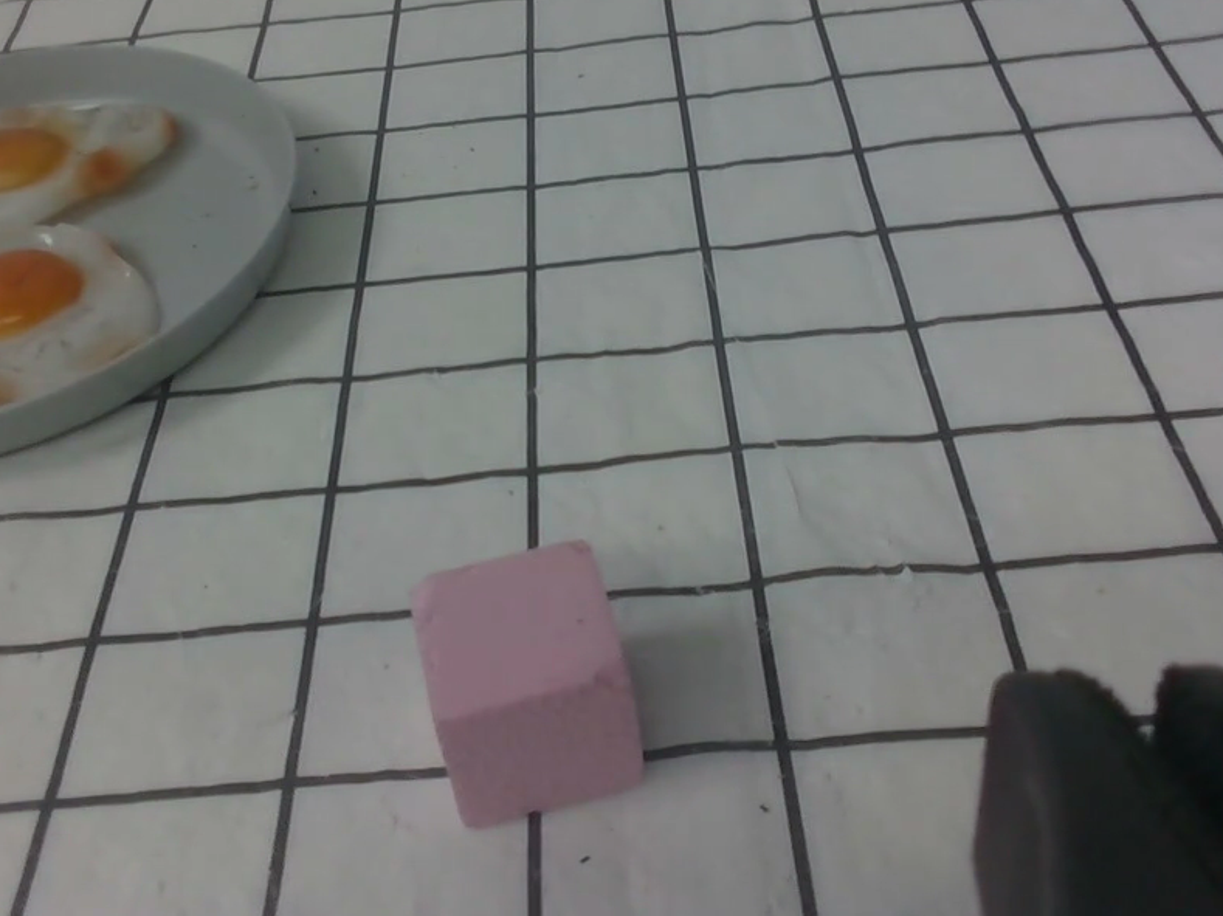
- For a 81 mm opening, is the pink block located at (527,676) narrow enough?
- Yes
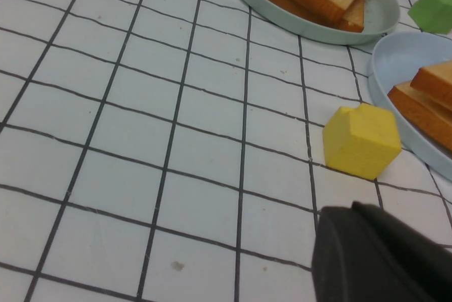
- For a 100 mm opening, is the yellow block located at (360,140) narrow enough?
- Yes
